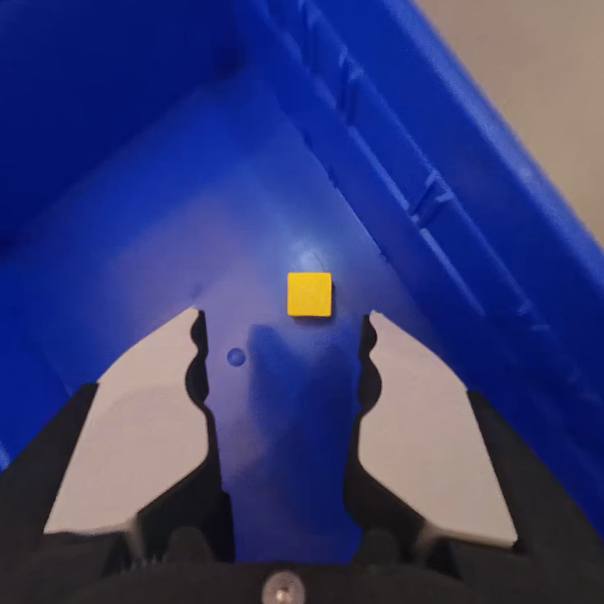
Which one is closer to the lens, the point at (x=114, y=334) or the point at (x=459, y=138), in this image? Return JSON.
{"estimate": "point at (x=459, y=138)"}
Depth-wise, how much farther is the point at (x=200, y=78) than the point at (x=549, y=408)? (in inches) No need to be exact. Return JSON.
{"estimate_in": 3}
How much distance lies between the point at (x=557, y=269) and the point at (x=348, y=276), point to point? (in inches) No need to be exact. Return JSON.
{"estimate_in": 4}
Taking depth into account, what's the distance between the point at (x=114, y=334) and the point at (x=125, y=134)? (in inches) No need to be exact. Return JSON.
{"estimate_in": 4}
At what distance from the camera does the point at (x=348, y=276) appear? (in inches) No need to be exact. Return JSON.
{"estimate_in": 7}
Which of the two, the point at (x=125, y=134) or the point at (x=557, y=269), is further from the camera? Return JSON.
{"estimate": "point at (x=125, y=134)"}
